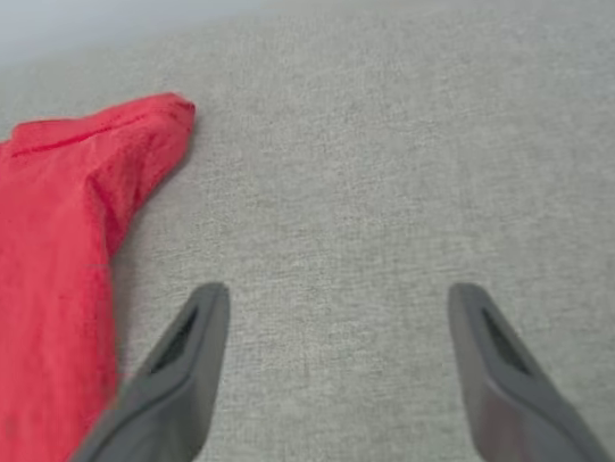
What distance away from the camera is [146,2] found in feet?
1.707

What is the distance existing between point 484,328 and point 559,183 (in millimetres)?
142

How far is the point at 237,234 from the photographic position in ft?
0.770

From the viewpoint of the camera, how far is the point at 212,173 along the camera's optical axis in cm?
26.0

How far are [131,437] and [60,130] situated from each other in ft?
0.817

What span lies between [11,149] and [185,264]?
13.2 centimetres

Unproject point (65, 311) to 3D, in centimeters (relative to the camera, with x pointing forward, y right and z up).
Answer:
(21.6, -9.4, -3.1)

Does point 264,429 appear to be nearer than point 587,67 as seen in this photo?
Yes

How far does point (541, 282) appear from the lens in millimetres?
191

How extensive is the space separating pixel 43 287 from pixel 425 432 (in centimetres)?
16.1

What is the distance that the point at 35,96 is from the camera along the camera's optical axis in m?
0.346

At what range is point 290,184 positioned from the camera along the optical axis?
24.4cm

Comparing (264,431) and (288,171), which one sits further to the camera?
(288,171)

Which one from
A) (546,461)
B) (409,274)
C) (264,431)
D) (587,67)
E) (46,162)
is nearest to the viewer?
(546,461)

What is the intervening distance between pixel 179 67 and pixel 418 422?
239 millimetres

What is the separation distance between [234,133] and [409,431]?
0.163m

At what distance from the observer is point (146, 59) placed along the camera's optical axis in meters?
0.338

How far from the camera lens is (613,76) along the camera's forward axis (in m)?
0.237

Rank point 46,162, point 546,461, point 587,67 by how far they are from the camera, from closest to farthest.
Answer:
point 546,461, point 587,67, point 46,162

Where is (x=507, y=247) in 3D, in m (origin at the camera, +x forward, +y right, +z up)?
(0.201, 0.074, -0.006)

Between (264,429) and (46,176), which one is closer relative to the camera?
(264,429)

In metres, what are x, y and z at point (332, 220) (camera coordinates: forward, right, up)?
(0.227, 0.010, 0.005)

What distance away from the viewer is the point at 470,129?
0.237m
